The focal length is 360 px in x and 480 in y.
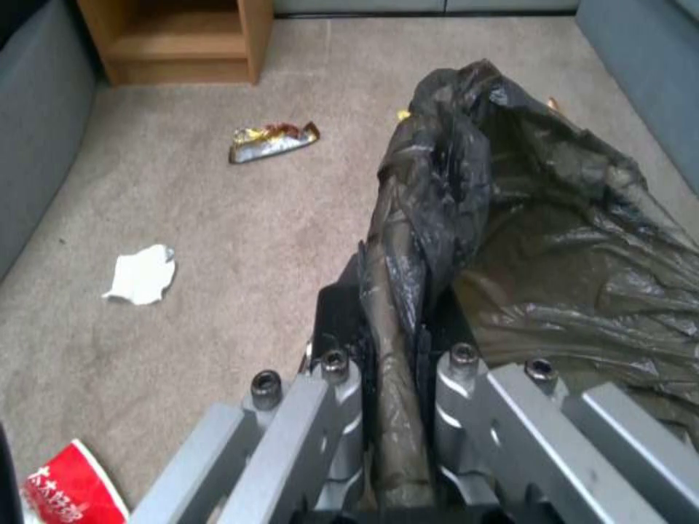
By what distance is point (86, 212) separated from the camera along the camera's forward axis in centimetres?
72.8

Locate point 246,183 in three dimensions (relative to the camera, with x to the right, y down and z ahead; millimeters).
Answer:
(-215, -133, 761)

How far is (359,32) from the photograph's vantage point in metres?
1.090

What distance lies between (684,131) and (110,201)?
118.1 cm

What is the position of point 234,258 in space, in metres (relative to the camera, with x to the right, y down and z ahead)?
(-0.209, -0.010, 0.662)

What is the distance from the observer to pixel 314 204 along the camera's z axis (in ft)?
2.387

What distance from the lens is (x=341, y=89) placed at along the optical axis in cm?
93.2

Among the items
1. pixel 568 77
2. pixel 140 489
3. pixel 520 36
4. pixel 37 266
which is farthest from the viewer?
pixel 520 36

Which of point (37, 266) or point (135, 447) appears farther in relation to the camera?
point (37, 266)

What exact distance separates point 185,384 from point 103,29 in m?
0.785

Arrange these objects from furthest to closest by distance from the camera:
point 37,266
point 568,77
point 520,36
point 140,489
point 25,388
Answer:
1. point 520,36
2. point 568,77
3. point 37,266
4. point 25,388
5. point 140,489

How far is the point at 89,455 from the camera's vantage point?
1.604ft

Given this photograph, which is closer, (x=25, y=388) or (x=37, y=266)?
(x=25, y=388)

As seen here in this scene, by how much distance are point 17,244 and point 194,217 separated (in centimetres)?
32.2

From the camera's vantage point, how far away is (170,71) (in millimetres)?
948

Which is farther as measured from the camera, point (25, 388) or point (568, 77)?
point (568, 77)

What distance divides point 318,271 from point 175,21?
772 mm

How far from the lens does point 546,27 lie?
107.7 cm

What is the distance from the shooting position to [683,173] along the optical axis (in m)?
0.706

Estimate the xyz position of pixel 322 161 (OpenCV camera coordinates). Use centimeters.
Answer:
(-5.4, -17.4, 79.2)

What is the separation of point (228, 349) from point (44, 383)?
0.283 m

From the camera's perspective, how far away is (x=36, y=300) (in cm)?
62.2

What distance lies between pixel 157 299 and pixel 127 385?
0.395 ft
